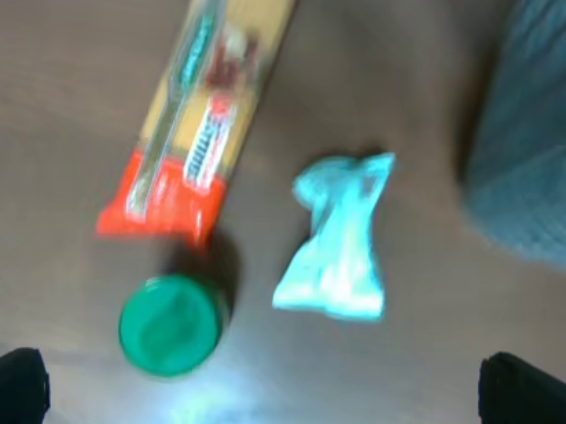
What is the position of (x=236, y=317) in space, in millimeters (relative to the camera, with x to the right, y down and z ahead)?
(-39, 88, 369)

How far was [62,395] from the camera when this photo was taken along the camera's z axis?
35.6 centimetres

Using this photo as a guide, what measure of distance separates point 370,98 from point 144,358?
11.06 inches

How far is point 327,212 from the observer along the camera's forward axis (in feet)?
1.133

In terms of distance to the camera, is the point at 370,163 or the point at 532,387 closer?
the point at 532,387

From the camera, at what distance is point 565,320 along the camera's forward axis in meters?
0.376

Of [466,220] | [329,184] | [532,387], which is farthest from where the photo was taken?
[466,220]

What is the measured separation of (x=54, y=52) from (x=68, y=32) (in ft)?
0.076

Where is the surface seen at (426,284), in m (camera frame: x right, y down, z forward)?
(0.119, 0.061, 0.377)

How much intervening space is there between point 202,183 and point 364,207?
0.414 feet

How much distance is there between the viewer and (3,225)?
0.374 m

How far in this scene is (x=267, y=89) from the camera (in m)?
0.396

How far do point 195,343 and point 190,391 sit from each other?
98 millimetres

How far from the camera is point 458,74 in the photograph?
1.321ft

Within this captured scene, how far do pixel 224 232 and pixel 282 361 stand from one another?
117 mm

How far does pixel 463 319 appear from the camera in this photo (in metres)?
0.374

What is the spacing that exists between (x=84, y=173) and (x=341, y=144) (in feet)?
0.741

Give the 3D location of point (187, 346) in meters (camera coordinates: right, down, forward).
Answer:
(-0.062, 0.088, 0.286)

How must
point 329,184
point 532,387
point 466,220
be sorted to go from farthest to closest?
point 466,220, point 329,184, point 532,387

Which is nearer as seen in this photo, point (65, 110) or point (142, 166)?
point (142, 166)

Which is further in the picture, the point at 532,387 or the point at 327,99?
the point at 327,99

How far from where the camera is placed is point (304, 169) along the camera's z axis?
38.8 cm

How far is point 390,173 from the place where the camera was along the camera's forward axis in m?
0.389
